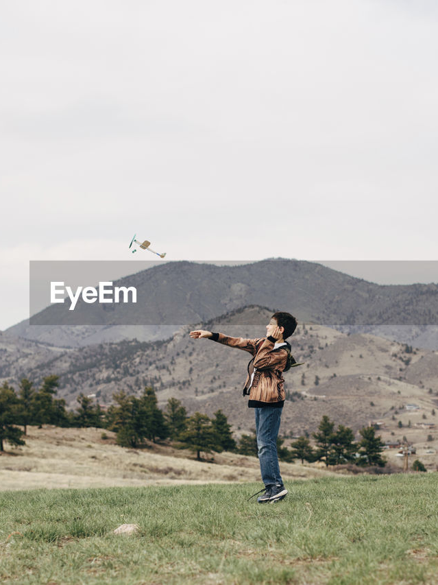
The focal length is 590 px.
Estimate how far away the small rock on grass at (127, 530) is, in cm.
782.0
